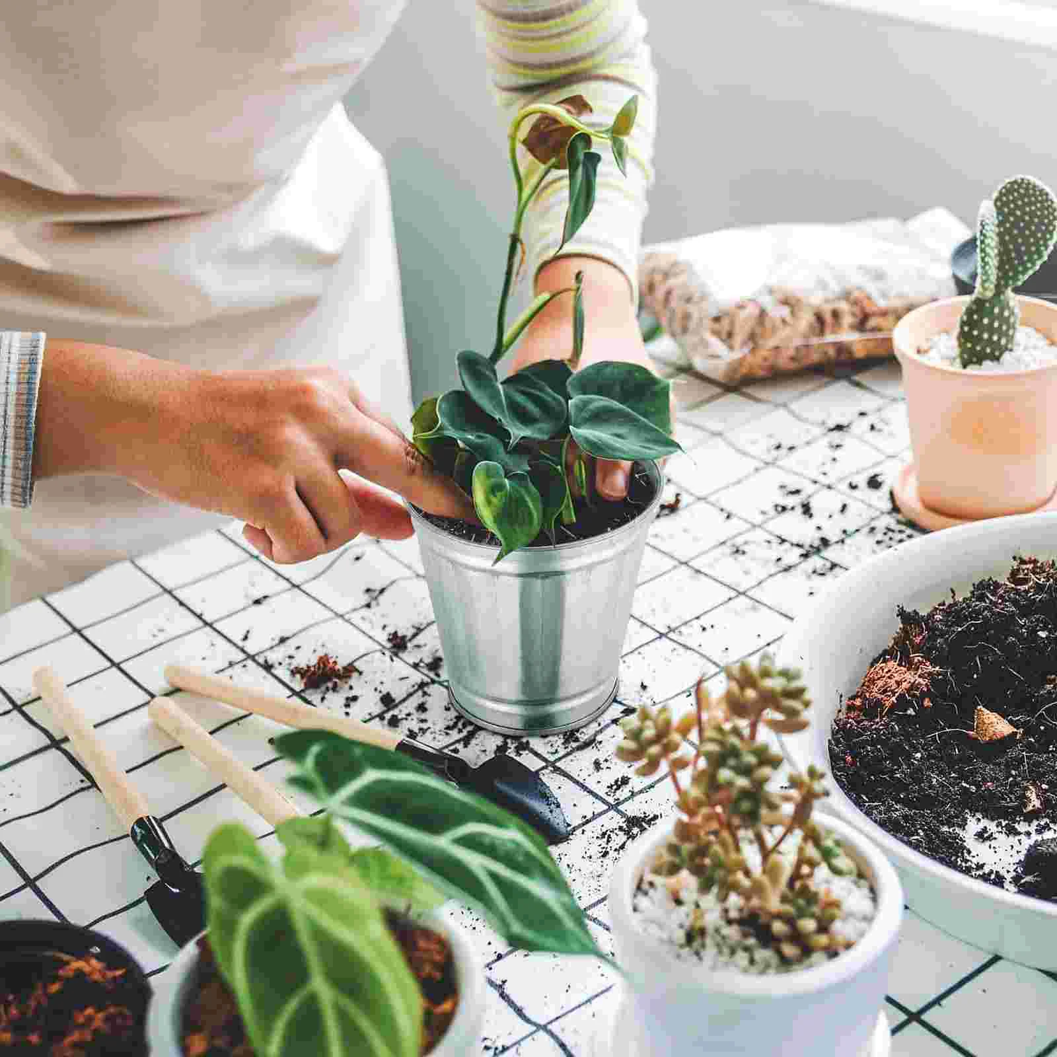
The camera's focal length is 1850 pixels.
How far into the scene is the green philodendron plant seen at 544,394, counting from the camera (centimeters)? 82.7
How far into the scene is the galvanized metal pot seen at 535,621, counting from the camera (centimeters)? 83.6
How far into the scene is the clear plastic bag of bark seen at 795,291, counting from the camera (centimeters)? 116.1
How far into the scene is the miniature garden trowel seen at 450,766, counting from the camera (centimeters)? 81.6
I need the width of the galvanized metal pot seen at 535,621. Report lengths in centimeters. 12.7
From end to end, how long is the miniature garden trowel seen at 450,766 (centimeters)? 19.0
